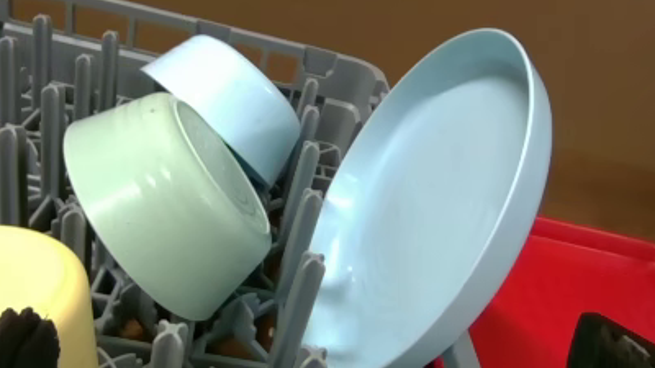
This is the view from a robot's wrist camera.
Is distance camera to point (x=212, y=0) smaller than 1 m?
Yep

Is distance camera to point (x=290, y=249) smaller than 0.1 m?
Nope

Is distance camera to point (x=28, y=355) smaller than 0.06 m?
Nope

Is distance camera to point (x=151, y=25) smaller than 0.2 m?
Nope

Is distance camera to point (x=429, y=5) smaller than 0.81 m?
Yep

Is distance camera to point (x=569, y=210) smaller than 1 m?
Yep

